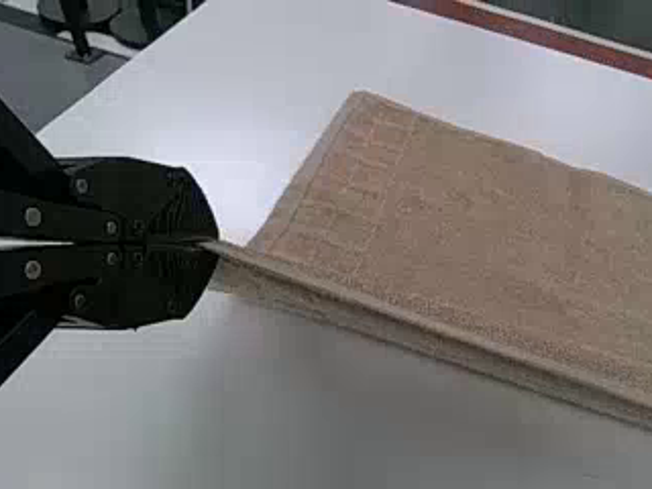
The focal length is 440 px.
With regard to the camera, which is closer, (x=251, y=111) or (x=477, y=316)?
(x=477, y=316)

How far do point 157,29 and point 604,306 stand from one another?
224.2 cm

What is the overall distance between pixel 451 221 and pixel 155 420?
23.1 centimetres

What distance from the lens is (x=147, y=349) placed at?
250 millimetres

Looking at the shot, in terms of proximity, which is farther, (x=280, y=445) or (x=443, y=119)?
(x=443, y=119)

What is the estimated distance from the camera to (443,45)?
1.648 ft

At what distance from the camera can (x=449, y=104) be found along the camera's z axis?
1.397 feet

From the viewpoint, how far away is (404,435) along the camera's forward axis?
237 millimetres

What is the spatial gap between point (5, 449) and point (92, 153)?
0.203 m

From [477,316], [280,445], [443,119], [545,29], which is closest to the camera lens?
[280,445]

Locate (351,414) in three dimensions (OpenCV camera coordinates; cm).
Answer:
(1.4, 9.3, 24.2)

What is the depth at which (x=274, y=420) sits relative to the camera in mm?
234

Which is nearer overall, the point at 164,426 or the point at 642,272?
the point at 164,426

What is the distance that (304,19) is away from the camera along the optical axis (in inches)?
19.79

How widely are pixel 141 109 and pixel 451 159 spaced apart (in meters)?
0.261

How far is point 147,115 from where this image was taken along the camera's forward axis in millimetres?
368

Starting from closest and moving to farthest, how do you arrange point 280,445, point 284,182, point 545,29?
point 280,445
point 284,182
point 545,29

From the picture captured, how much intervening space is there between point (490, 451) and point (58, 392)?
0.747 feet

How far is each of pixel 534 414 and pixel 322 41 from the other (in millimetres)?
412

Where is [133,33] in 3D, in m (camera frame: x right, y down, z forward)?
(-0.843, -0.931, 2.005)

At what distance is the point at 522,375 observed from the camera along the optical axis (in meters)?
0.256

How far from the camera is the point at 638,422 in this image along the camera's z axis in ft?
0.817

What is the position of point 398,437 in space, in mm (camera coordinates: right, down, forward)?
(39, 104, 236)
